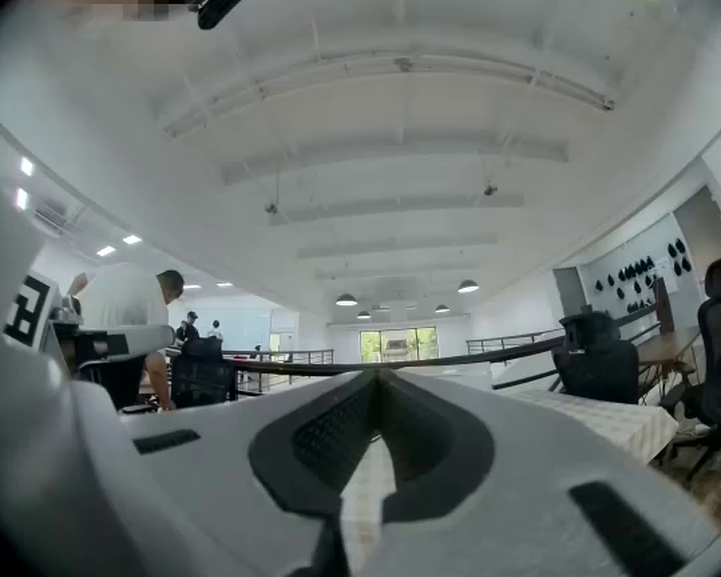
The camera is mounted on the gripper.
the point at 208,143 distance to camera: 2.04 meters
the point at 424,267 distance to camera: 5.98 meters
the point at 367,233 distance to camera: 4.69 meters
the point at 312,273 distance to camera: 6.31 meters
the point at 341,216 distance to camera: 3.86 meters
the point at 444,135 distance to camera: 2.17 meters
